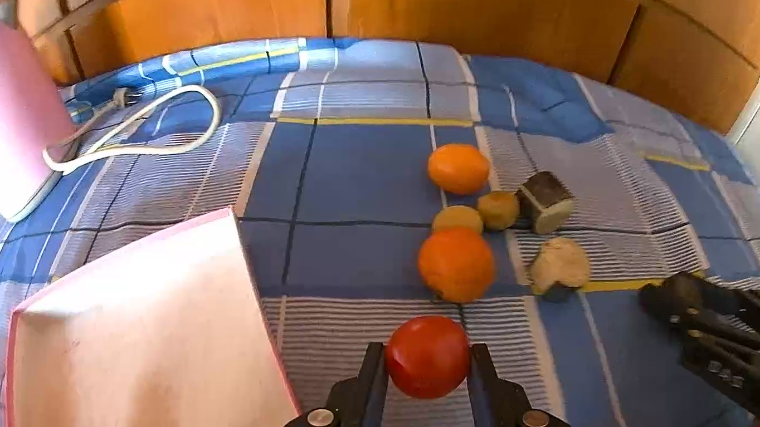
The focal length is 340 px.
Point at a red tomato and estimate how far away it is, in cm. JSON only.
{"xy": [427, 353], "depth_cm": 10.7}
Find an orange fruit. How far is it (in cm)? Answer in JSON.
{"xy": [457, 268], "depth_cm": 16.1}
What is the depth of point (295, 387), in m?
0.142
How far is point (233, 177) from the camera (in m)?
0.207
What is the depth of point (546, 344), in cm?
17.3
